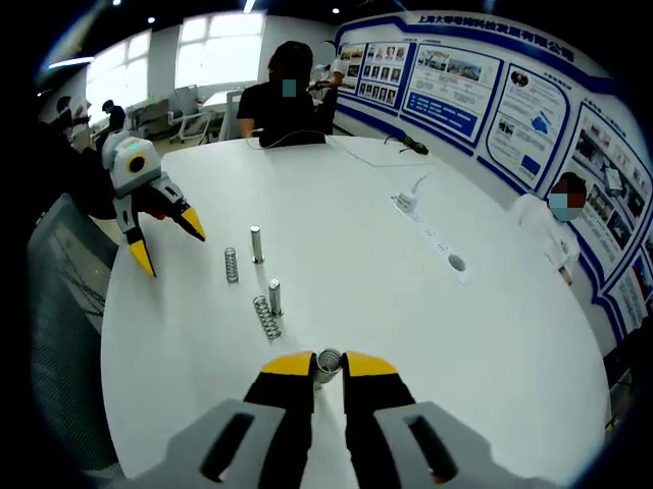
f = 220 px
| the surface at (x=369, y=223) z distance from camera (cm) | 38.6 |
| viewer distance to the surface at (x=170, y=229) (cm) | 29.5 |
| larger camera distance the surface at (x=183, y=142) or the surface at (x=406, y=354) | surface at (x=183, y=142) |
| the surface at (x=327, y=424) depth from viewpoint (cm) | 15.7 |
| the surface at (x=267, y=205) camera range (cm) | 37.8 |
| the surface at (x=513, y=289) depth from viewpoint (cm) | 33.1 |
| d(the surface at (x=513, y=289), the surface at (x=267, y=205)) (cm) | 53.7 |
